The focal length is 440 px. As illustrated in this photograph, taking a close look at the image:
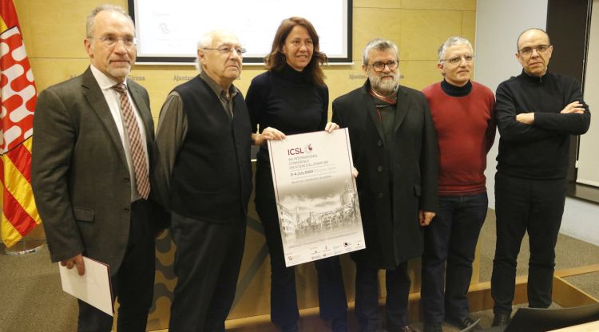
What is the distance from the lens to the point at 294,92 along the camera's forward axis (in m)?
2.07

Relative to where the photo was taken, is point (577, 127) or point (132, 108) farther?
point (577, 127)

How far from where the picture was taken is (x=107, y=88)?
1647 millimetres

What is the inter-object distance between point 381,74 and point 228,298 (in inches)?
49.1

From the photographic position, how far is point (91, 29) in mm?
1610

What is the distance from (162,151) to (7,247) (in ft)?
11.0

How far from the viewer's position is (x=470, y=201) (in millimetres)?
2309

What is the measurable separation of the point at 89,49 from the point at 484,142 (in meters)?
1.94

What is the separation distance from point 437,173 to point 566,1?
10.4 feet

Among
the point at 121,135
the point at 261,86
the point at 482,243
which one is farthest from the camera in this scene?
the point at 482,243

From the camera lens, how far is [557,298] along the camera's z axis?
9.76 ft

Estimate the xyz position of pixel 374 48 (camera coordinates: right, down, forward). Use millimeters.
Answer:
(354, -558, 2088)

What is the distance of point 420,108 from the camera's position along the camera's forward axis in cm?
217

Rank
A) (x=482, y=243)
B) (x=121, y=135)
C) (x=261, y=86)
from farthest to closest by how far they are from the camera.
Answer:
(x=482, y=243) → (x=261, y=86) → (x=121, y=135)

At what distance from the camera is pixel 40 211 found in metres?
1.54

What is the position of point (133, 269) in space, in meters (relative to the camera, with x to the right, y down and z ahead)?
(-0.66, 0.41, 1.76)

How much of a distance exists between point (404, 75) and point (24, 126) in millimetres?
3991

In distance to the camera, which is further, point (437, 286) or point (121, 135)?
point (437, 286)

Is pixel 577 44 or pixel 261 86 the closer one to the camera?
pixel 261 86

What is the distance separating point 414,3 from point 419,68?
29.5 inches

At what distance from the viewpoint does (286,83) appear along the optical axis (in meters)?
2.06

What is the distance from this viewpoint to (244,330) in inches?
96.1

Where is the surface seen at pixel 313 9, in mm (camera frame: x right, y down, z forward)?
(154, -1716, 4844)
